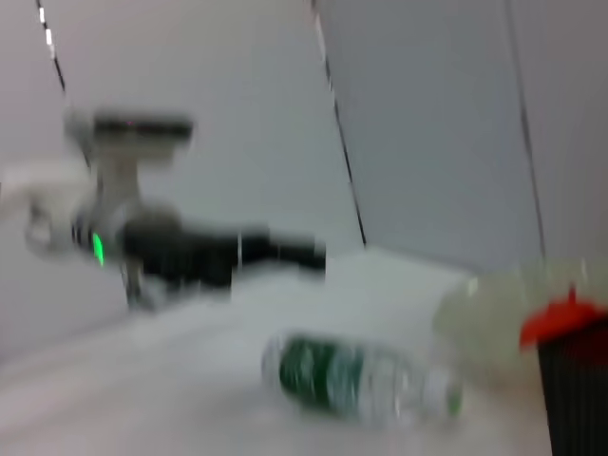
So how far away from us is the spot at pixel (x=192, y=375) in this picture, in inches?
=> ~24.3 inches.
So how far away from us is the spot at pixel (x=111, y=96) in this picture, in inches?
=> ~32.5 inches.
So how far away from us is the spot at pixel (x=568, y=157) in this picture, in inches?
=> ~22.7 inches.
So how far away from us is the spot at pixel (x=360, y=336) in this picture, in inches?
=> ~24.7 inches.
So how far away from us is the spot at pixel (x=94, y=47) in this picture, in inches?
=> ~31.8 inches.
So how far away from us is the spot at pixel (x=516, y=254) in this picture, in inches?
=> ~27.0 inches.
